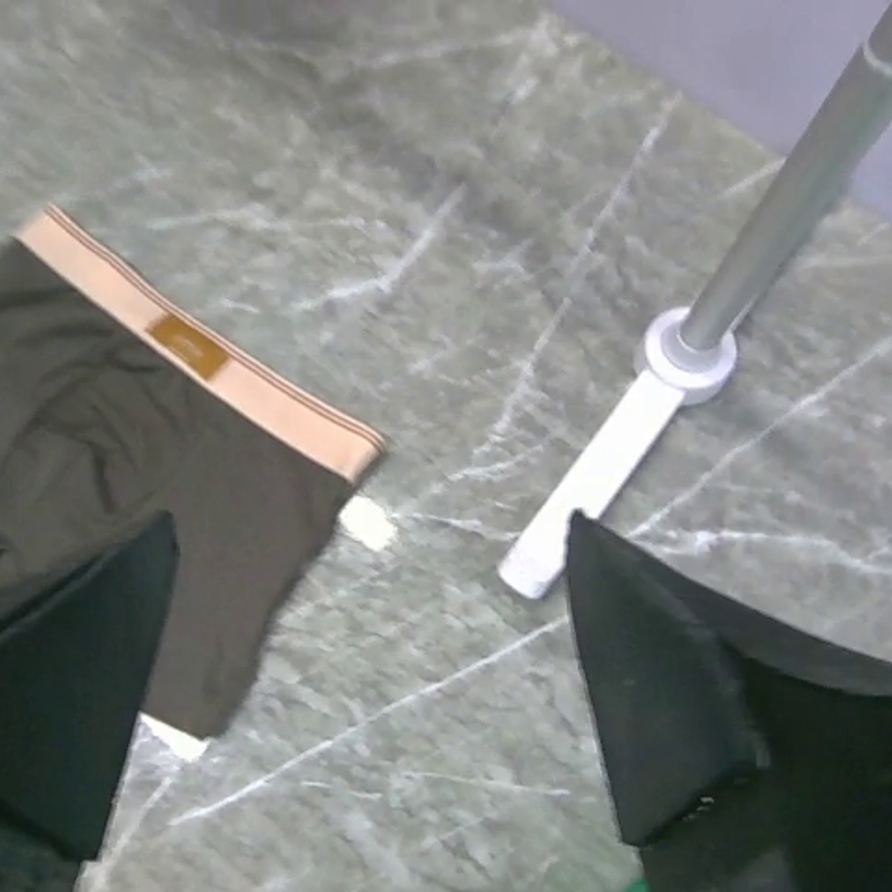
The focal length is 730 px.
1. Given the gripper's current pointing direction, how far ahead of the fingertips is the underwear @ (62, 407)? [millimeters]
244
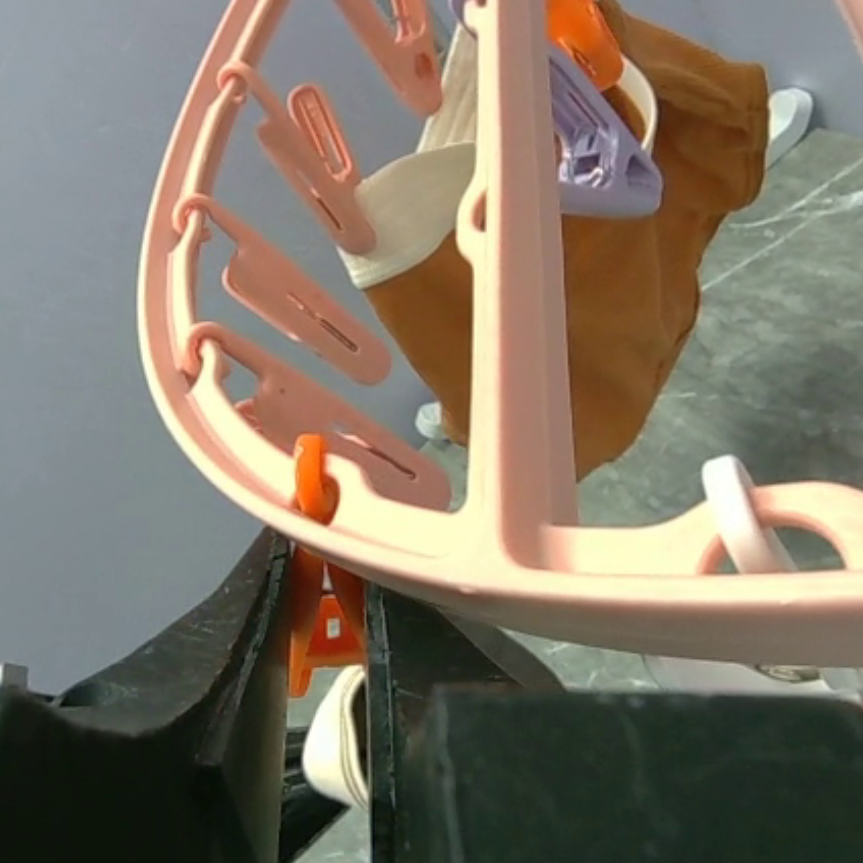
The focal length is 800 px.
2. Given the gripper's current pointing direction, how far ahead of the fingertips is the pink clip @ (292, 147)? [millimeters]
150
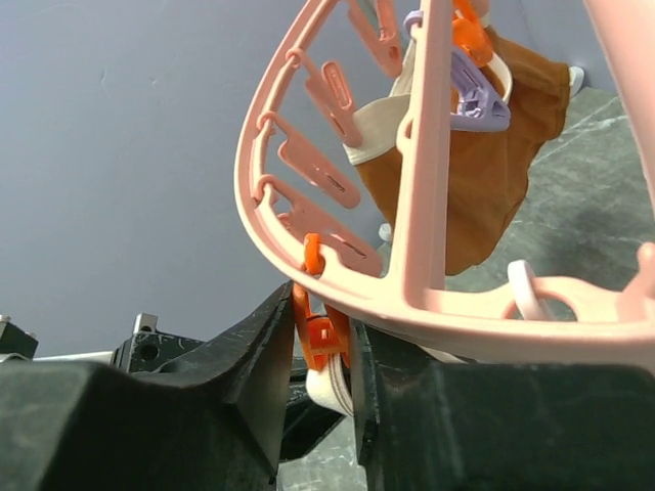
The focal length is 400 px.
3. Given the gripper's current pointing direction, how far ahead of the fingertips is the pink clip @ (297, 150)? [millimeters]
95
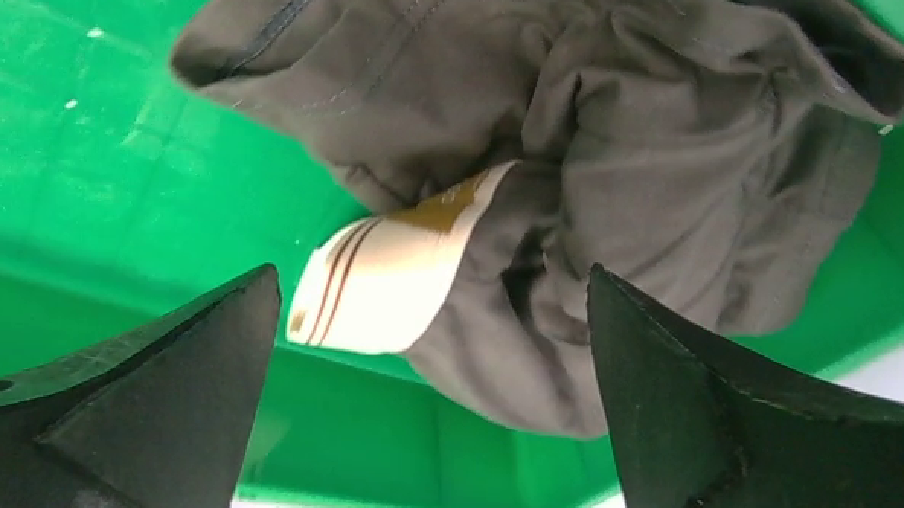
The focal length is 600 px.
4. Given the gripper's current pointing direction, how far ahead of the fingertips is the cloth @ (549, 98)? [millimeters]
35
